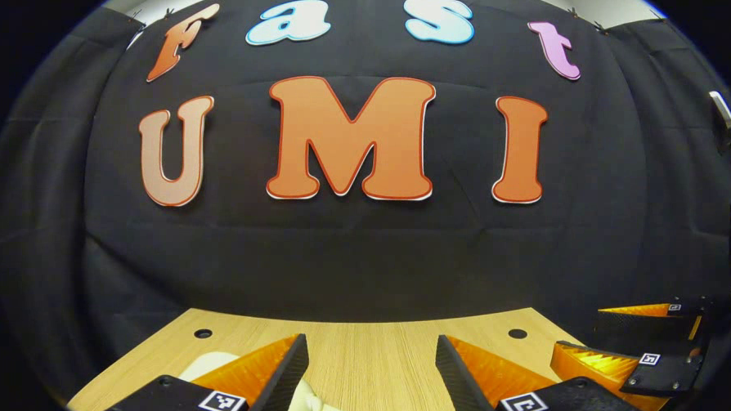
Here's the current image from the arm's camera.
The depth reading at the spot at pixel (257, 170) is 22.4 inches.
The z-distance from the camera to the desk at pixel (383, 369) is 18.0 inches.
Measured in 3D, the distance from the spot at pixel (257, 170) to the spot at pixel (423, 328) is 24.7 inches.
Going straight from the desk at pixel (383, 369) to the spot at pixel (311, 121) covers 25.0 inches.
